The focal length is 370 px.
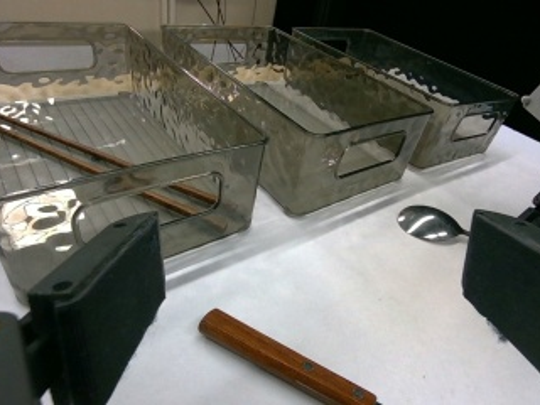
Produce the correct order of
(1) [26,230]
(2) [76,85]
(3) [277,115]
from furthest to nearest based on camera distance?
(2) [76,85] → (3) [277,115] → (1) [26,230]

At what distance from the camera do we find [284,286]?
241mm

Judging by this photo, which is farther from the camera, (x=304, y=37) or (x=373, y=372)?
(x=304, y=37)

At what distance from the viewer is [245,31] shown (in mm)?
482

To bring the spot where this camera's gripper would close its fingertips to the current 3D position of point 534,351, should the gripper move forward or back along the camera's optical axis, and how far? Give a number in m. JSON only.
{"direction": "back", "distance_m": 0.038}

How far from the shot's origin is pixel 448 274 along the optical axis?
0.273 meters

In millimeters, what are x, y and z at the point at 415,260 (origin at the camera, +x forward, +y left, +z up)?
(278, -113, -45)

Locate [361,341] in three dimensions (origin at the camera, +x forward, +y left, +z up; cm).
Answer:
(21.5, -5.5, -8.3)

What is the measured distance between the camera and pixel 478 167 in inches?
16.62

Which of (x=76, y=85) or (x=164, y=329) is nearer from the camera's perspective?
(x=164, y=329)

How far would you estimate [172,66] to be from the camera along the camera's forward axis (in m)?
0.317

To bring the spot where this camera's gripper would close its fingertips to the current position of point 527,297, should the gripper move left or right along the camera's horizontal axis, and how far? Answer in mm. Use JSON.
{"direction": "right", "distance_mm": 41}

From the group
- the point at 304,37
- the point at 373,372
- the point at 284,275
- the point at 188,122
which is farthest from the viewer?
the point at 304,37

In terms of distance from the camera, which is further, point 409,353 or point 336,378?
point 409,353

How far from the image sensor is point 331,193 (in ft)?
0.997

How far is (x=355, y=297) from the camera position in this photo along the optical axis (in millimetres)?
241

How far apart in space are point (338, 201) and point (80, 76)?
29.8 centimetres

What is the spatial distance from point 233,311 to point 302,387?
60 mm

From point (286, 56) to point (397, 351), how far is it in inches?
16.27

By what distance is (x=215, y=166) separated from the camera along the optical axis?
21.7 cm

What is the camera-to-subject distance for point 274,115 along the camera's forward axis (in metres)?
0.273

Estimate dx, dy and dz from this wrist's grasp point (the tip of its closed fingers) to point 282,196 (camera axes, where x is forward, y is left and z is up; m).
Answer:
(0.185, 0.004, 0.012)

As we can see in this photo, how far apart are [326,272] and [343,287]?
16mm

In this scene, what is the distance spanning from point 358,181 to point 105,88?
0.294 m

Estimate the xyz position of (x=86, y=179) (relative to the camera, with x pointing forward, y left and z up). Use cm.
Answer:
(17.6, 8.6, 1.1)

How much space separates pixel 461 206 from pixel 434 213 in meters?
0.044

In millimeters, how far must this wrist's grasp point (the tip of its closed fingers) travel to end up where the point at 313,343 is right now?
122
